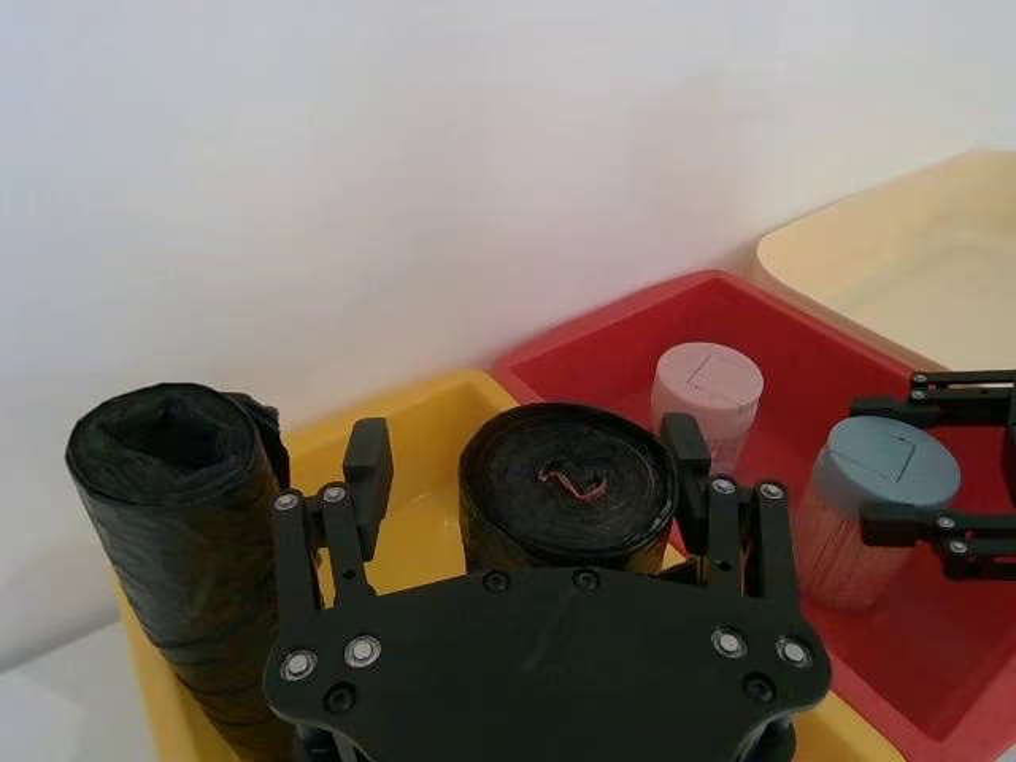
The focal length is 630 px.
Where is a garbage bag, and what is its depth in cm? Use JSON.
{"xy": [565, 484], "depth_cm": 13.8}
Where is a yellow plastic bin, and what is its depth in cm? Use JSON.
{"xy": [435, 416], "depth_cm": 31.4}
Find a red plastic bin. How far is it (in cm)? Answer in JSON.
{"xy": [923, 662], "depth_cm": 26.8}
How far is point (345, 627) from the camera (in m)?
0.106
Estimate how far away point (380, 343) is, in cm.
28.5
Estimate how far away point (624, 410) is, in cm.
39.5
